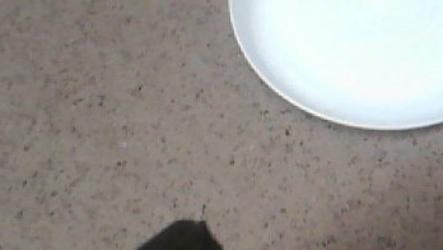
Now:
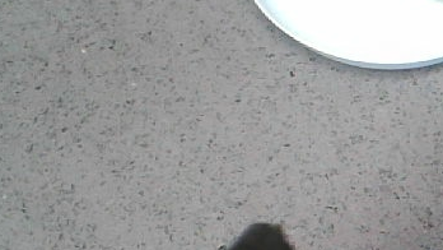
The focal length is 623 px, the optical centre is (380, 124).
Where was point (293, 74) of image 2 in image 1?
[288, 133]
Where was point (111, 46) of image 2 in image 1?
[100, 102]
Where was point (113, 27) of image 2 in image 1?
[102, 81]
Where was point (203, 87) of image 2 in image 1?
[195, 147]
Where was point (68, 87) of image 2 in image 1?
[56, 147]
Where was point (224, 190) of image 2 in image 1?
out of view
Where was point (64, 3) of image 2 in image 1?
[51, 54]
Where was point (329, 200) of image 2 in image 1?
out of view
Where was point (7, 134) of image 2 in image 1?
out of view
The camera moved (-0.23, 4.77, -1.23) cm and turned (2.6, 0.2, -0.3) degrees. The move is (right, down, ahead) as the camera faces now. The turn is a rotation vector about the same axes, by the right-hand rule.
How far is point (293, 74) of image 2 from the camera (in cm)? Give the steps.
Same point in image 1: (288, 133)
Lens distortion: small
Corrected for the turn = (288, 133) rotated by (-2.6, -0.2, 0.3) degrees = (286, 161)
Shift in y = 161 - 74 = 87 px
Pixels from centre = 161 - 124 = 37 px
Depth = (focal length · move down - pixels from centre · move ahead) / shift = (623 · 4.77 - 37 · (-1.23)) / 87 = (2971.71 - (-45.51)) / 87 = 3017.22 / 87 = 34.7 cm
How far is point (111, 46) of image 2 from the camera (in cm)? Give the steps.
Same point in image 1: (100, 102)
Lens distortion: small
Corrected for the turn = (100, 102) rotated by (-2.6, -0.2, 0.3) degrees = (98, 129)
Shift in y = 129 - 46 = 83 px
Pixels from centre = 129 - 124 = 5 px
Depth = (focal length · move down - pixels from centre · move ahead) / shift = (623 · 4.77 - 5 · (-1.23)) / 83 = (2971.71 - (-6.15)) / 83 = 2977.86 / 83 = 35.9 cm
